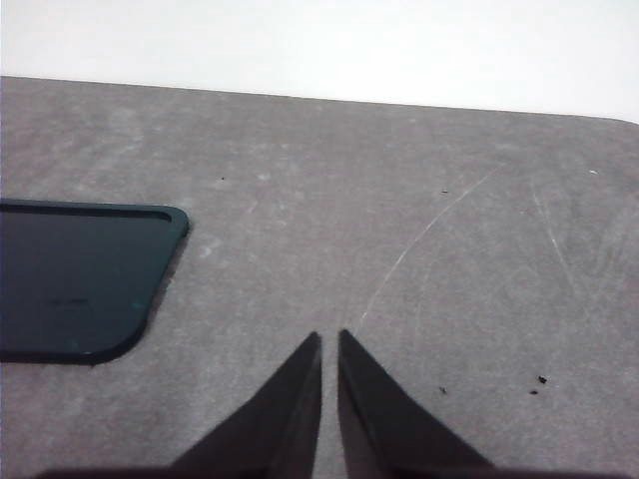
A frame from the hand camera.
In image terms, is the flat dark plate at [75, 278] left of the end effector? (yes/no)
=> Yes.
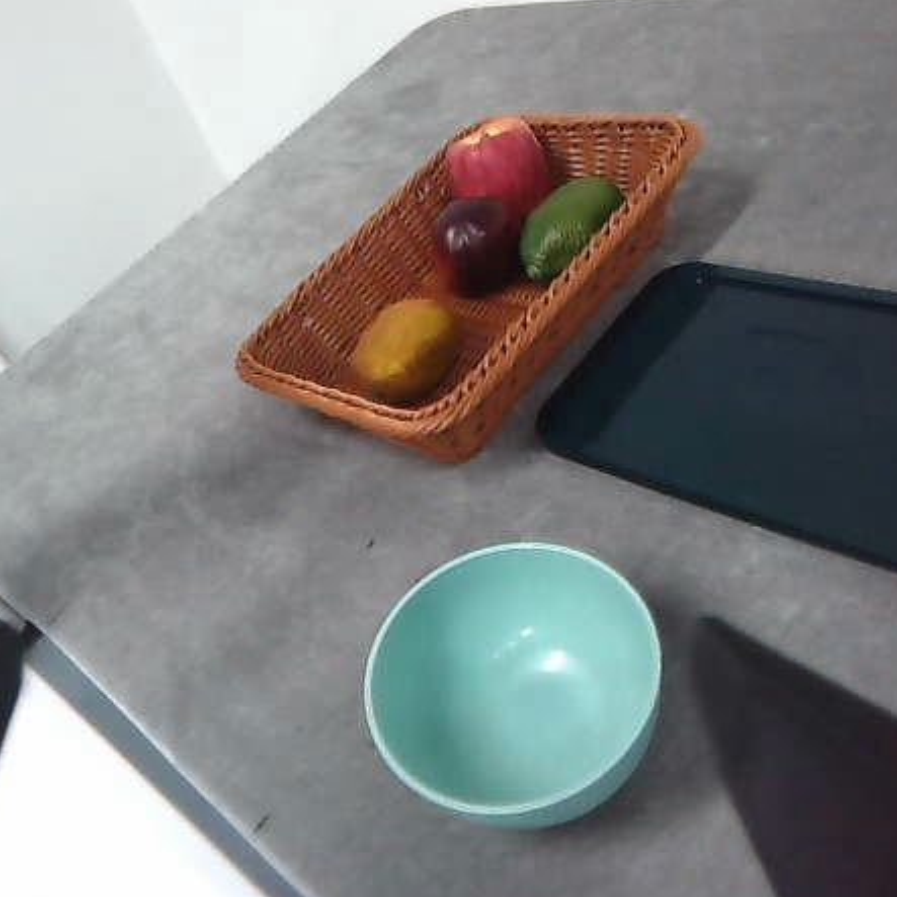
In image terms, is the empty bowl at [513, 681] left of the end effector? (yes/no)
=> No.
